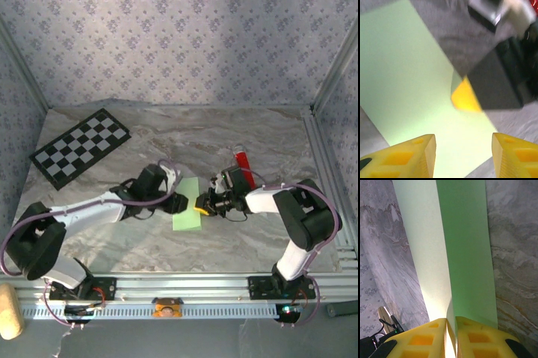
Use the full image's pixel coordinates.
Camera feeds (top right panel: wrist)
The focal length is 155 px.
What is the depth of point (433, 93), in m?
0.182
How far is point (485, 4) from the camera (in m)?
0.152
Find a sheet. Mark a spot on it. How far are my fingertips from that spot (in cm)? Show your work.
Where the fingertips would meet: pixel (462, 141), depth ≈ 9.3 cm
Sheet: pixel (403, 79), depth ≈ 16.9 cm
Ahead = object depth - fingertip depth = 16.9 - 9.3 = 7.6 cm
Right of the fingertips ≈ -6.4 cm
Down from the fingertips ≈ -3.9 cm
Distance = sqrt(ahead^2 + right^2 + down^2) = sqrt(7.6^2 + (-6.4)^2 + (-3.9)^2) = 10.7 cm
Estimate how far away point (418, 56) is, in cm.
18.2
